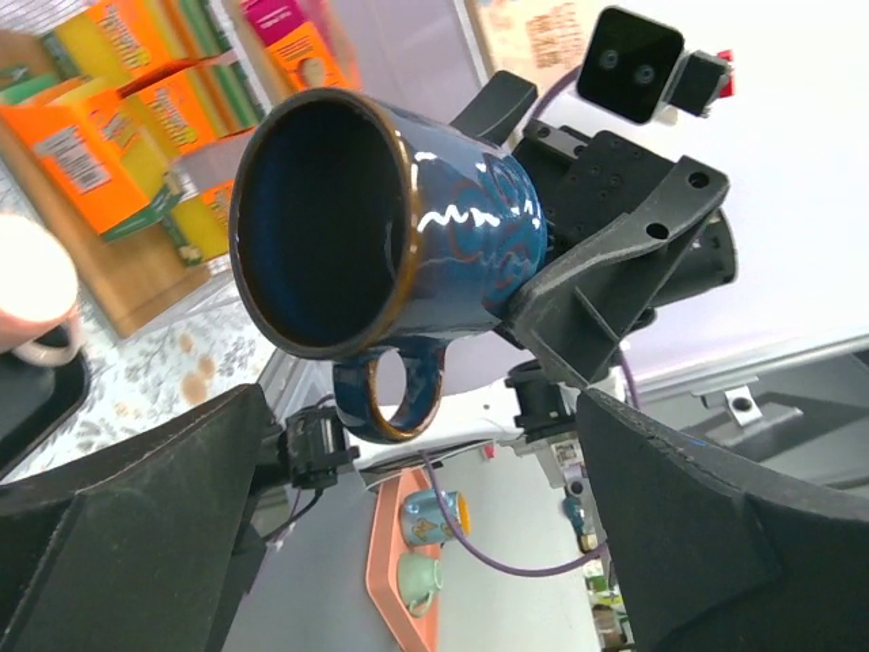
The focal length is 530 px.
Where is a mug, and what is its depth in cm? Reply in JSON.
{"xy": [387, 231], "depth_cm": 16.2}
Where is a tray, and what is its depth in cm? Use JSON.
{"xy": [41, 397], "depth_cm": 42.0}
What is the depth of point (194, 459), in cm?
10.5
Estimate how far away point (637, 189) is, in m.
0.23
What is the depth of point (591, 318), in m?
0.20
